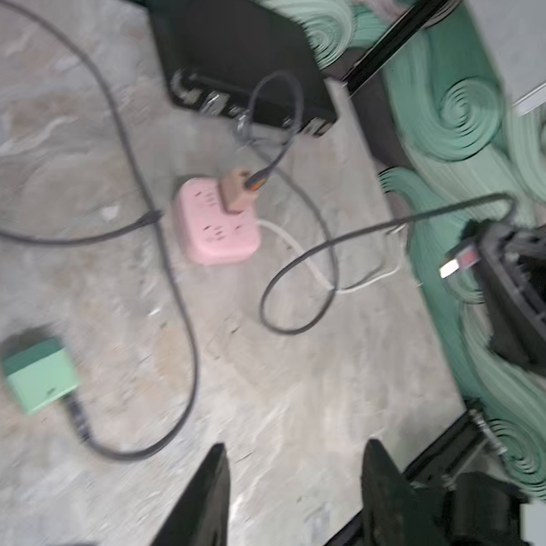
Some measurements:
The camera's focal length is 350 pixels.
- To avoid crossing, the arm entering from the image's left edge should take which object, the green charger near column 40, row 371 or the pink power strip near column 221, row 237?
= the green charger
- Taking x as the pixel column, increasing rightward, which object would argmax over x return: the green charger near column 40, row 371 or the pink power strip near column 221, row 237?
= the pink power strip
- Would the pink power strip near column 221, row 237 take up less of the picture if it were relocated to the green charger near column 40, row 371's position?
= no
